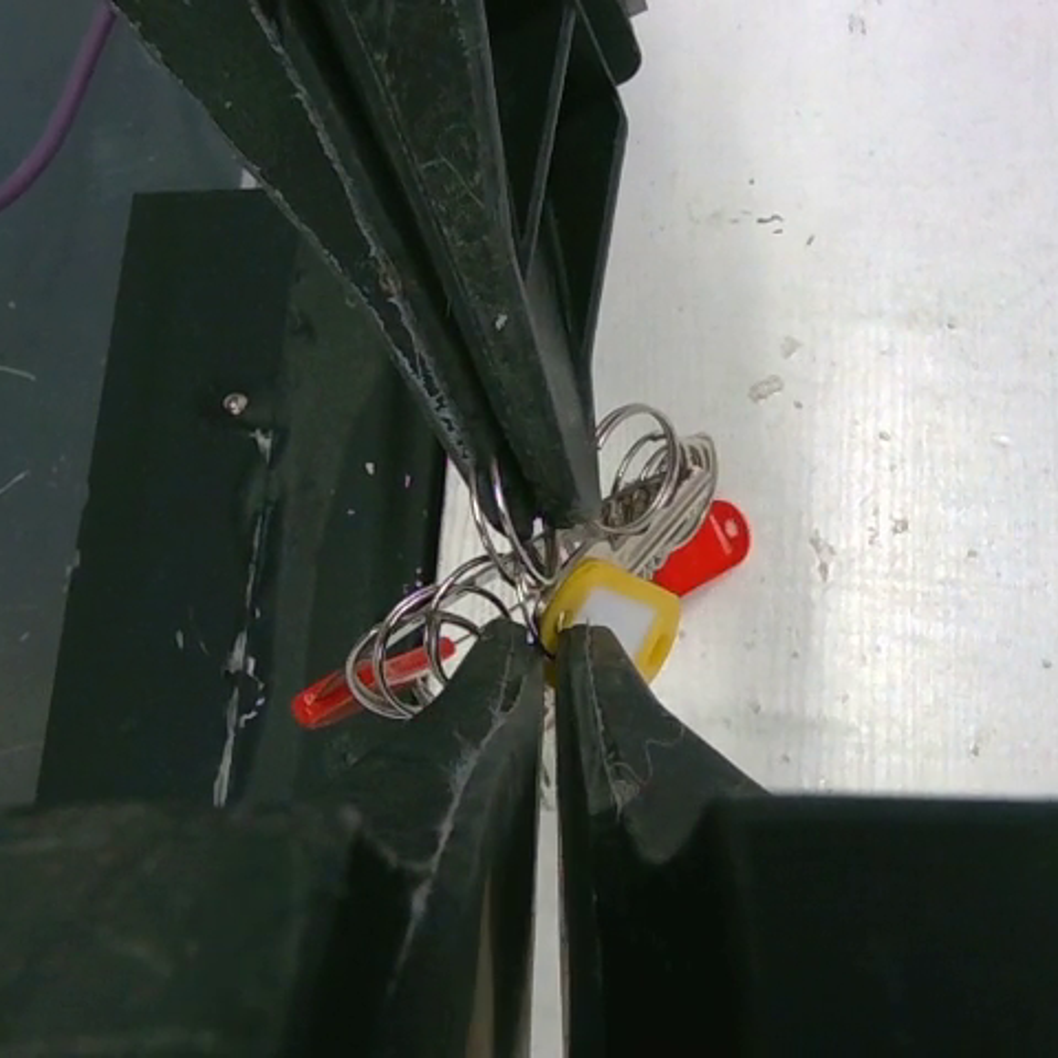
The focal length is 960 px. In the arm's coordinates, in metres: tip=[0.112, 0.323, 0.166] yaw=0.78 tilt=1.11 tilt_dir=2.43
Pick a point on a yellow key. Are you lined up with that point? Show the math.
Yellow key: pixel (622, 605)
Spot straight below the gripper: (638, 702)
Gap right in the image ≈ 0.011 m
Gap up in the image ≈ 0.008 m
Image right, in the arm's axes = (cos(yaw), sin(yaw)) = (cos(0.78), sin(0.78)) = (0.711, 0.703)
Image up, in the arm's axes = (-sin(yaw), cos(yaw)) = (-0.703, 0.711)
Move = gap right · image right + gap up · image up = 0.011 · (0.711, 0.703) + 0.008 · (-0.703, 0.711) = (0.002, 0.013) m
Target = tip + move = (0.112, 0.323) + (0.002, 0.013) = (0.114, 0.336) m
Distance to move = √(0.002² + 0.013²) = 0.013 m
Lined up (within 0.02 m)? 0.013 < 0.02, so yes
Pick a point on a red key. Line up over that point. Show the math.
Red key: pixel (322, 704)
Spot straight below the gripper: (638, 702)
Gap right in the image ≈ -0.098 m
Gap up in the image ≈ -0.001 m
Image right, in the arm's axes = (cos(yaw), sin(yaw)) = (cos(0.78), sin(0.78)) = (0.711, 0.703)
Image up, in the arm's axes = (-sin(yaw), cos(yaw)) = (-0.703, 0.711)
Move = gap right · image right + gap up · image up = -0.098 · (0.711, 0.703) + (-0.001) · (-0.703, 0.711) = (-0.069, -0.070) m
Target = tip + move = (0.112, 0.323) + (-0.069, -0.070) = (0.043, 0.253) m
Distance to move = √((-0.069)² + (-0.070)²) = 0.098 m
Lined up to begin with (within 0.02 m)? 0.098 ≥ 0.02, so no
